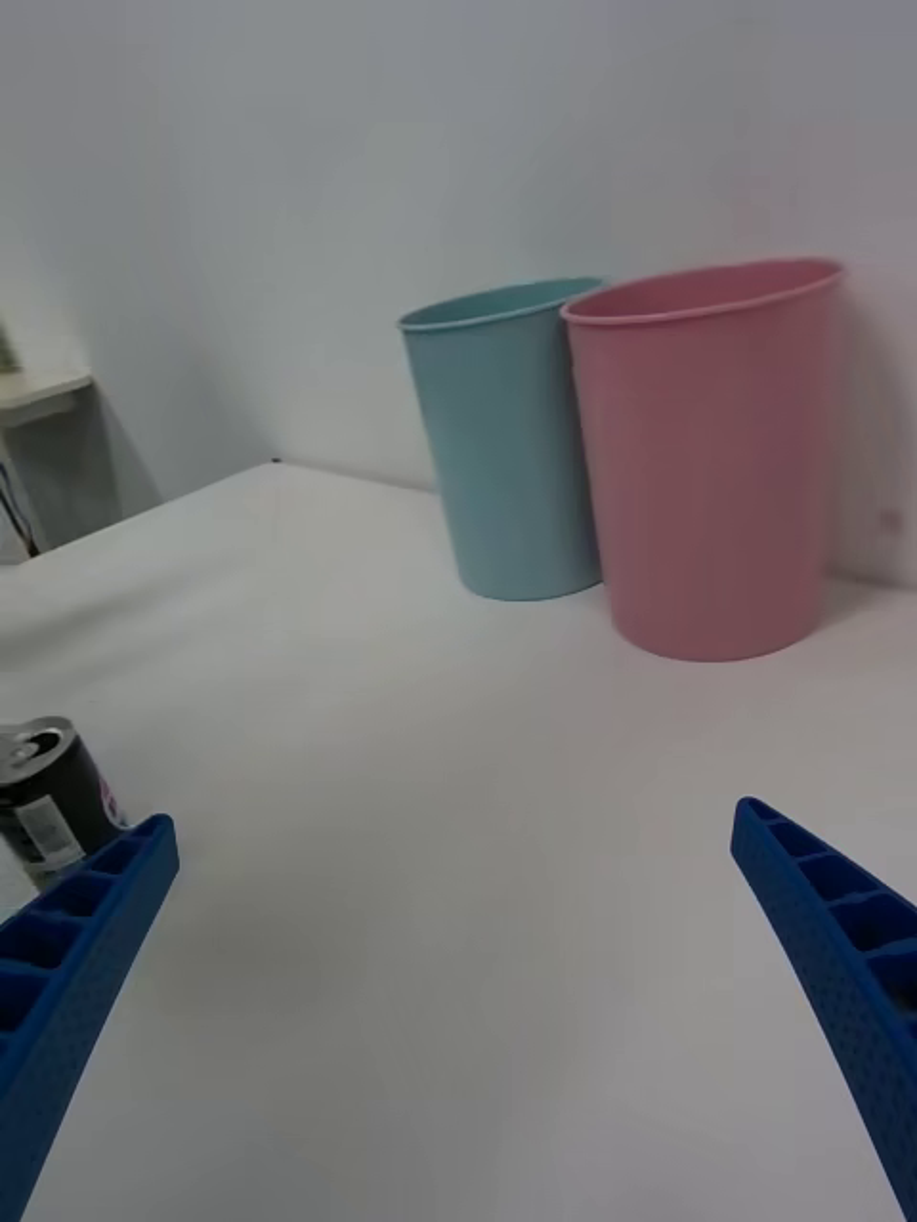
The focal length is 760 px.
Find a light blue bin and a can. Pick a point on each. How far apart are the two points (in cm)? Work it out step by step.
Light blue bin: pixel (497, 405), depth ≈ 53.0 cm
Can: pixel (52, 804), depth ≈ 35.7 cm
Offset across the image ≈ 32.8 cm
Depth offset = 53.0 - 35.7 = 17.3 cm
Distance = √(offset across the image² + depth offset²) = √(32.8² + 17.3²) = 37.1 cm
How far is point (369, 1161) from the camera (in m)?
0.27
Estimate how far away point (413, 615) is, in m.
0.63
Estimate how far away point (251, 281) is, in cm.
98.9
